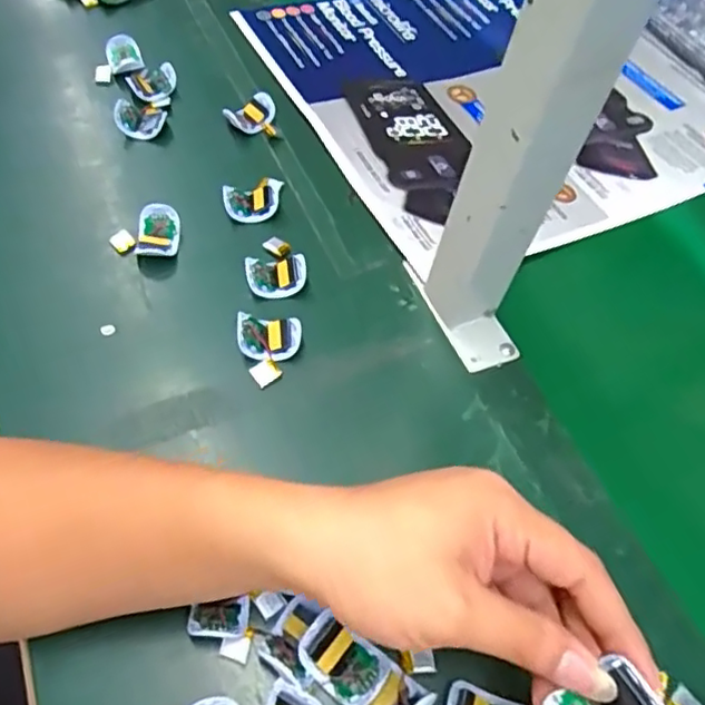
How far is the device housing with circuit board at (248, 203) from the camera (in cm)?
53.2
